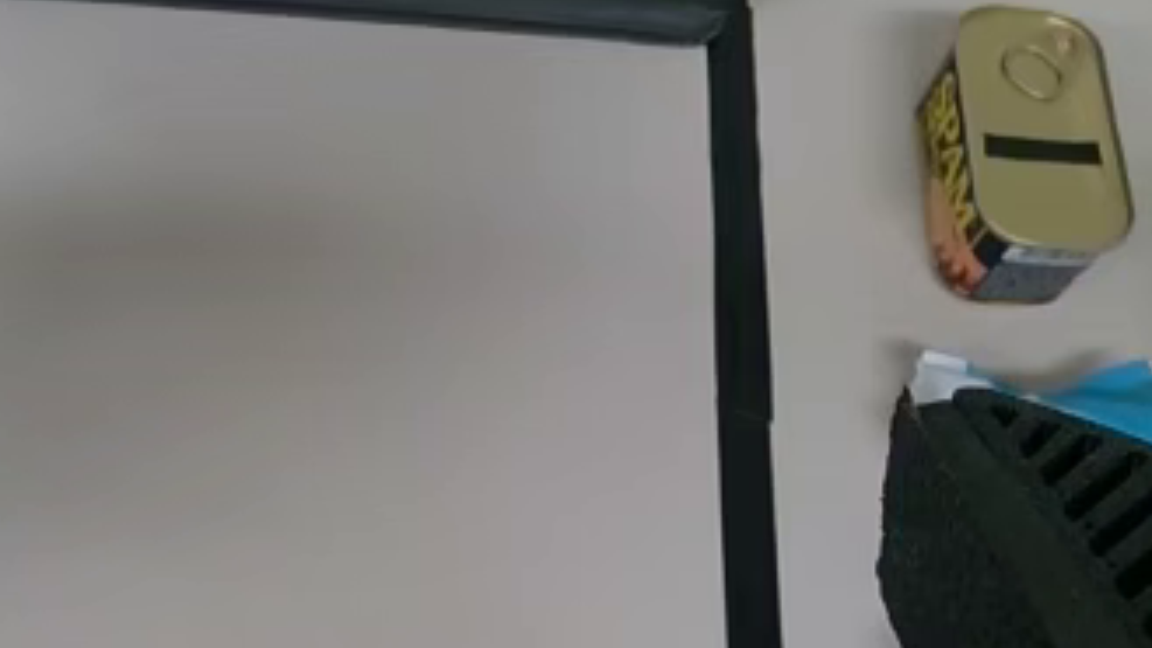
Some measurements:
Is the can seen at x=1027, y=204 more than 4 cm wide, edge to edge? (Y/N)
Y.

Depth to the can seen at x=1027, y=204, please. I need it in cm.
46.2 cm.

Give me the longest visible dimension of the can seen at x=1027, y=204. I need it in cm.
10.7 cm.

